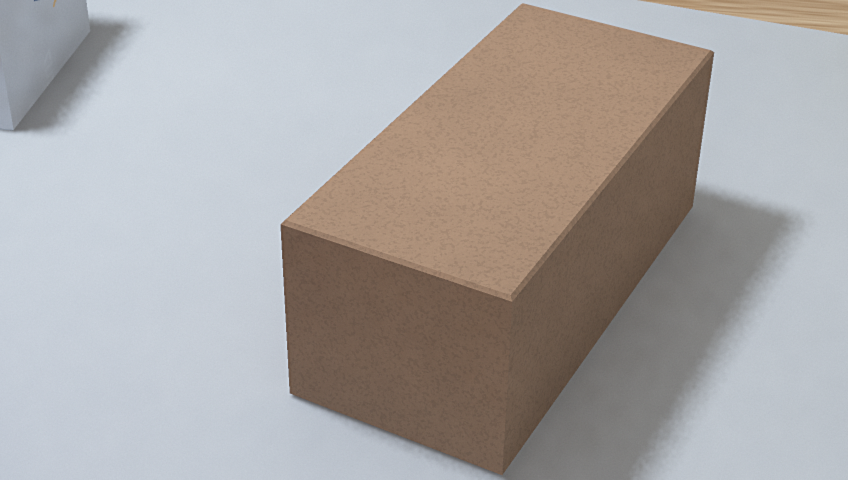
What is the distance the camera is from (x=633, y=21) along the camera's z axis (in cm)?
49.0

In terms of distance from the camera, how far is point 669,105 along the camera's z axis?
35.2cm

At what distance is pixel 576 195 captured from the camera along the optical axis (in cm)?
31.9

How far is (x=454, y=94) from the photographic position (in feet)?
1.160

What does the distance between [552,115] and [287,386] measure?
8.7cm

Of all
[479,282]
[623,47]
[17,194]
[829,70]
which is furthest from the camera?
[829,70]

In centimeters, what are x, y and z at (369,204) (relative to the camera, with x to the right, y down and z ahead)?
(-1.2, -0.7, 31.6)

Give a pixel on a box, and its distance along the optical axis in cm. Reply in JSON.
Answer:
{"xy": [493, 232], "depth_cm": 30.8}

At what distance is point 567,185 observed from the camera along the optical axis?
1.058 feet

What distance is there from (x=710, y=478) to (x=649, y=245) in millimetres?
73

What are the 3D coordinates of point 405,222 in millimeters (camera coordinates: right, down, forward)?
(-4, -4, 310)

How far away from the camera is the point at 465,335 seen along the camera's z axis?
301 millimetres

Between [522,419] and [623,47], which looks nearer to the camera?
[522,419]

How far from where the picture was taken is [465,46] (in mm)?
475

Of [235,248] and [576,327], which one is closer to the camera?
[576,327]

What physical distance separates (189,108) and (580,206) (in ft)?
0.542

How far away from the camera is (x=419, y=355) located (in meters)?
0.311
